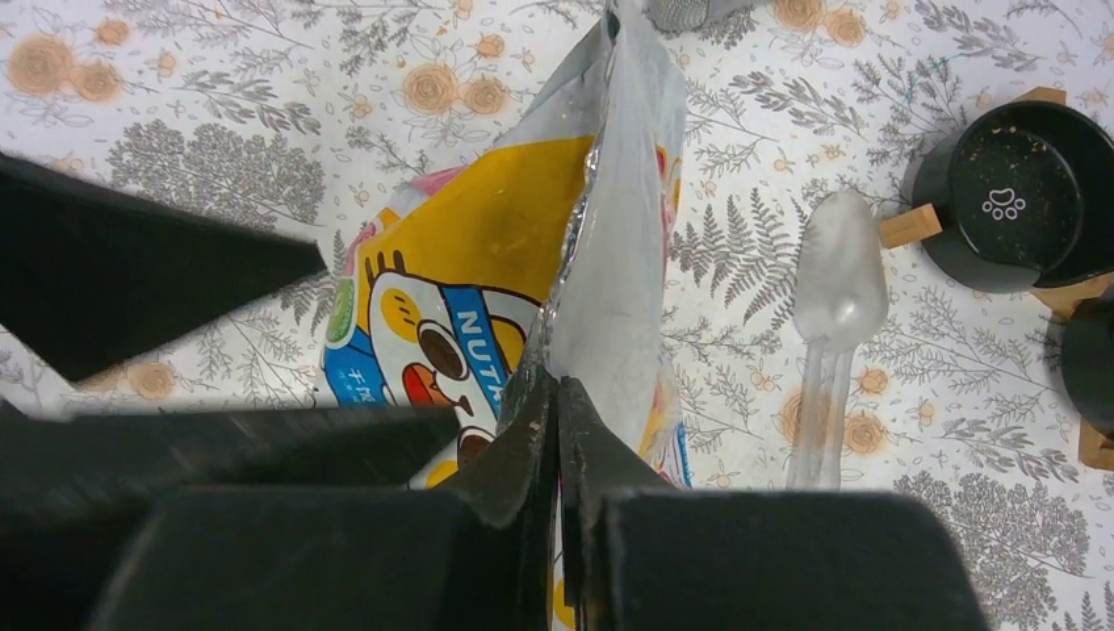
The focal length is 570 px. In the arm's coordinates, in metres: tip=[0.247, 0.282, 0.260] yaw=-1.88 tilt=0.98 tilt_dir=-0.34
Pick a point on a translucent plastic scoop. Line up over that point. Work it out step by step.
Translucent plastic scoop: pixel (841, 309)
Spot straight below the gripper: (549, 385)
Gap right in the picture ≈ 0.201 m
Gap up in the picture ≈ 0.050 m
Picture right, in the arm's axes = (cos(yaw), sin(yaw)) = (cos(-1.88), sin(-1.88)) = (-0.304, -0.953)
Picture up, in the arm's axes = (-sin(yaw), cos(yaw)) = (0.953, -0.304)
Move = gap right × picture right + gap up × picture up = 0.201 × (-0.304, -0.953) + 0.050 × (0.953, -0.304) = (-0.013, -0.207) m
New position = tip + move = (0.247, 0.282) + (-0.013, -0.207) = (0.234, 0.075) m
Distance to move = √((-0.013)² + (-0.207)²) = 0.207 m
Lined up already (within 0.02 m)? 0.207 ≥ 0.02, so no
